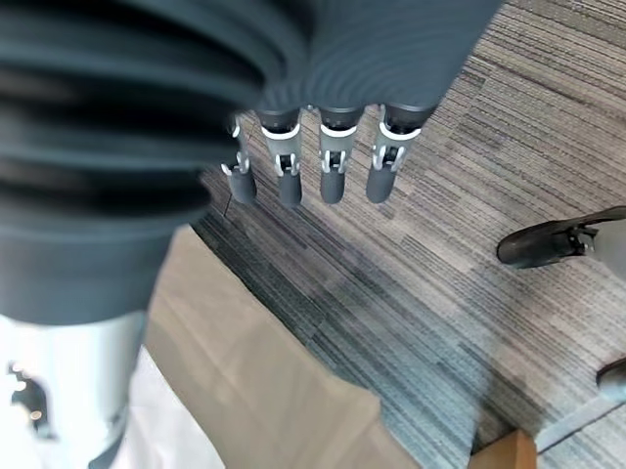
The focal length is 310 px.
### Tell me the distance from the viewpoint to the point at x=293, y=425. Answer in millimeters. Digits only.
347

### Checking: how far is the point at x=549, y=234 from the point at x=501, y=300? Answer in millimeters. Digits only.
157

### Can you tell me which is farther away, the point at x=506, y=218 or the point at x=320, y=60?
point at x=506, y=218

